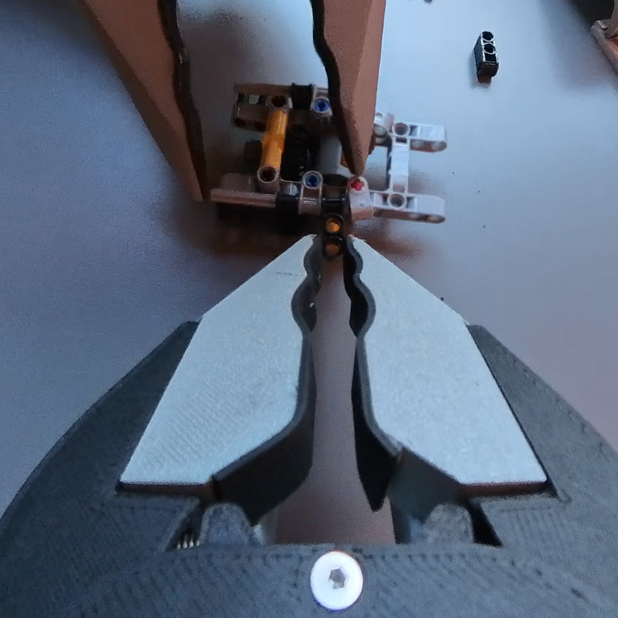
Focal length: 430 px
distance from camera to the spot at pixel x=540, y=100? About 8 inches
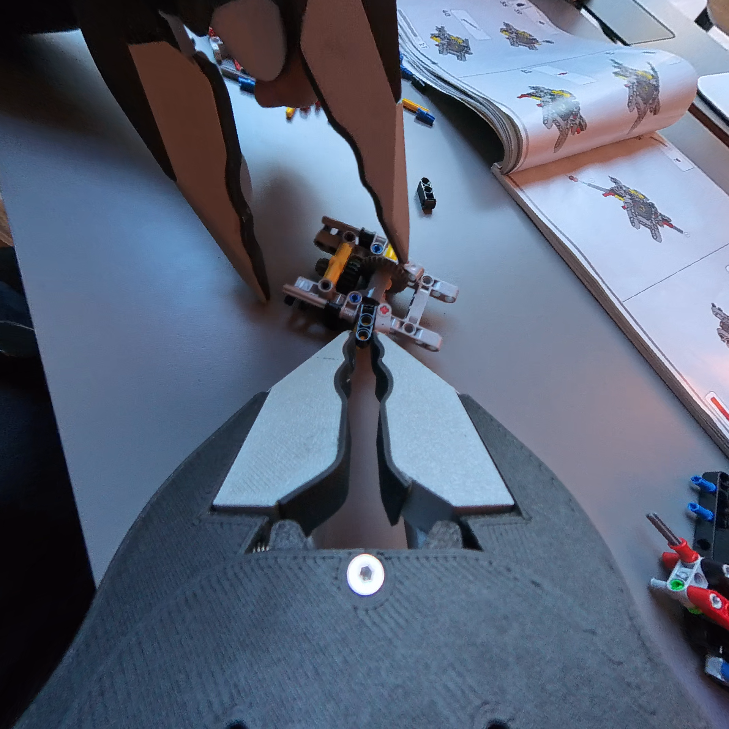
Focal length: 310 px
distance from camera to the spot at pixel x=716, y=213? About 10 inches
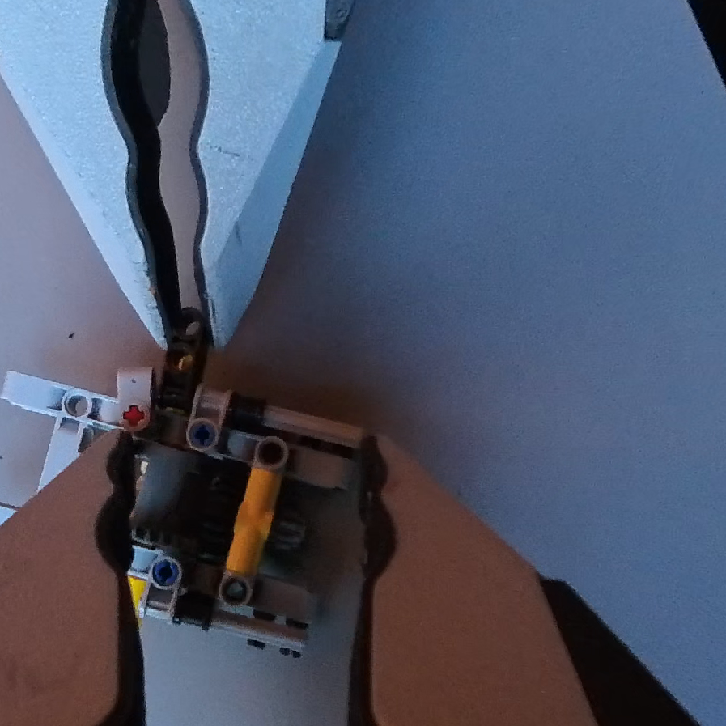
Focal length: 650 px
distance from camera to the spot at pixel x=648, y=125? About 7 inches
